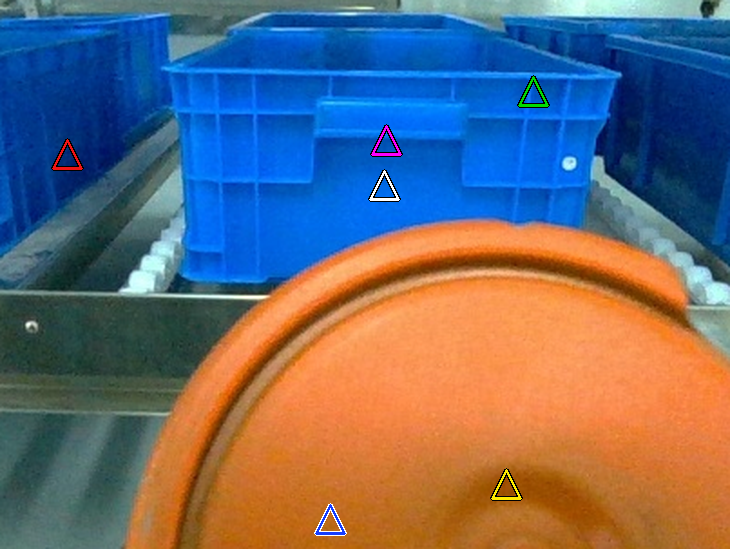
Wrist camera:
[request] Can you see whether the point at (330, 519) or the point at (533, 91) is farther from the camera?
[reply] The point at (533, 91).
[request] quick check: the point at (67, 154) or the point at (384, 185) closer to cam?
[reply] The point at (384, 185).
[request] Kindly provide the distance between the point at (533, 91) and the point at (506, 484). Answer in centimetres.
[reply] 45.1 cm.
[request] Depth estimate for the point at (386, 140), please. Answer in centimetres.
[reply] 51.6 cm.
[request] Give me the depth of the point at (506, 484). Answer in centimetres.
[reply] 9.0 cm.
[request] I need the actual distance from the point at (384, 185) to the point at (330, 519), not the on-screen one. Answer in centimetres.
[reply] 45.1 cm.
